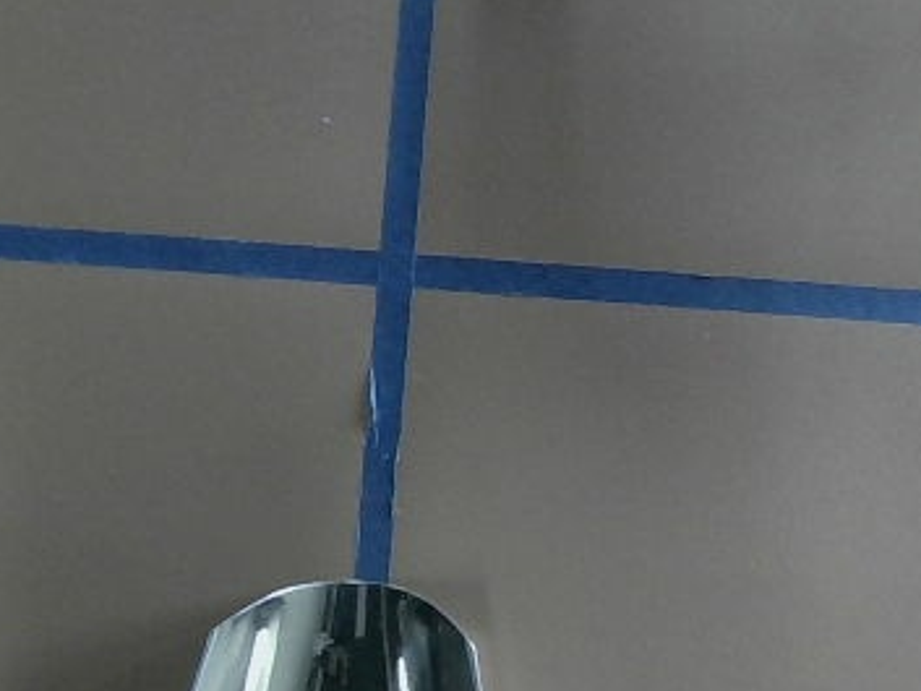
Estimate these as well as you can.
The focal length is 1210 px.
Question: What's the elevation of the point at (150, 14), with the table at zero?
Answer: 0.0in

